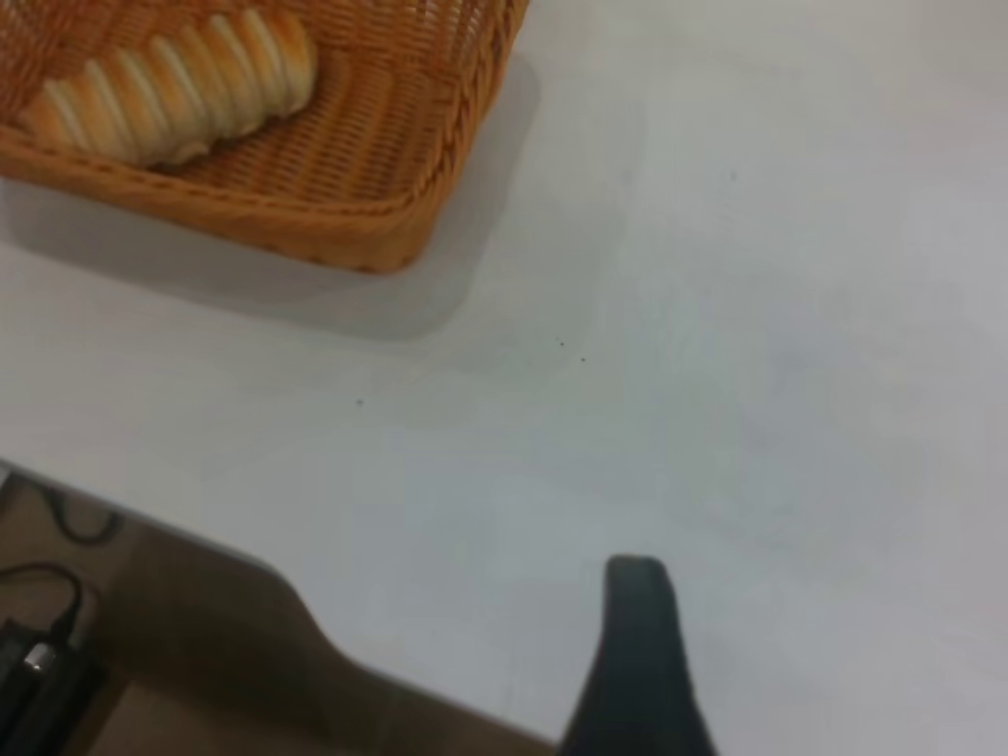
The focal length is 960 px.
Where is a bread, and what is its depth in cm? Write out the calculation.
Location: (174, 93)
Edges: (150, 38), (192, 158)
Apparent size = √((192 - 150)² + (158 - 38)²) = 127 px
True size ≈ 6.1 cm
Distance from the camera = focal length · true size / apparent size = 960 · 6.1 / 127 = 46.1 cm
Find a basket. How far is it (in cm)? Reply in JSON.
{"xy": [396, 172], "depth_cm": 50.4}
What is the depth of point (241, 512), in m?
0.436
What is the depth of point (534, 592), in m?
0.424
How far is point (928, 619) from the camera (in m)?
0.423
